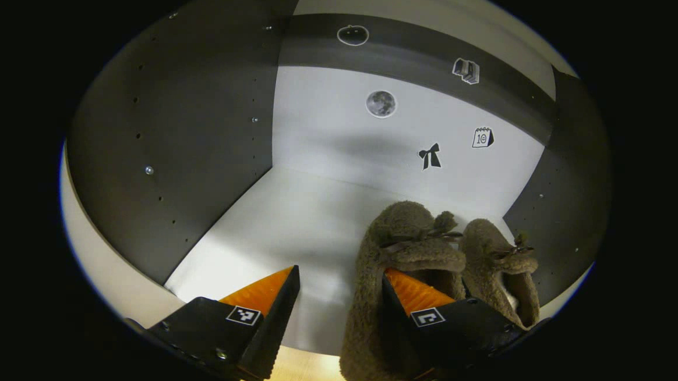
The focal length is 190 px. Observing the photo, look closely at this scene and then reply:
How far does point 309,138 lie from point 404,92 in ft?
0.55

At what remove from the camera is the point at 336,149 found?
29.4cm

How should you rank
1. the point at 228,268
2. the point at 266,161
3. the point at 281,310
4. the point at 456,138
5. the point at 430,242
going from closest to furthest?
the point at 281,310
the point at 430,242
the point at 228,268
the point at 456,138
the point at 266,161

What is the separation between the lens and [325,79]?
0.22 meters

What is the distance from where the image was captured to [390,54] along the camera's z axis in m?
0.17

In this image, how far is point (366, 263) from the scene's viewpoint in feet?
0.41

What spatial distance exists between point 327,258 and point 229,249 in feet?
0.36

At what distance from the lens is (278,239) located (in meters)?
0.20

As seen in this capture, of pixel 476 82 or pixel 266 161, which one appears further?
pixel 266 161

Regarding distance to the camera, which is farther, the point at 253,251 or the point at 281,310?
the point at 253,251

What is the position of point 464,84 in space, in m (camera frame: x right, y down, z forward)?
(0.174, -0.169, 0.173)

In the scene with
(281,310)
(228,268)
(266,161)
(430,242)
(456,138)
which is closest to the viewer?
(281,310)

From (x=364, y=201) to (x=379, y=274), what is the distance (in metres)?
0.18

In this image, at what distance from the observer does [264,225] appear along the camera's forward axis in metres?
0.21

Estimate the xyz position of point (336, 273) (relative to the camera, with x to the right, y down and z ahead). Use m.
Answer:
(-0.003, 0.097, 0.173)

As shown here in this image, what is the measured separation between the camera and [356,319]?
9.4 centimetres

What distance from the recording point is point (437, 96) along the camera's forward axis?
20.0 centimetres

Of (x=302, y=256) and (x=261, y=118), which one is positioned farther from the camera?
(x=261, y=118)

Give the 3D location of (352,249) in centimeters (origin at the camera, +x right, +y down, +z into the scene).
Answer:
(1.5, 7.7, 20.4)

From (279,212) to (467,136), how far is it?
11.99 inches

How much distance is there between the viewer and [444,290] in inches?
4.29

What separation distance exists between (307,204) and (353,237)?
0.09 m

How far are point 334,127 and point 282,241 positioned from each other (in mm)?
197
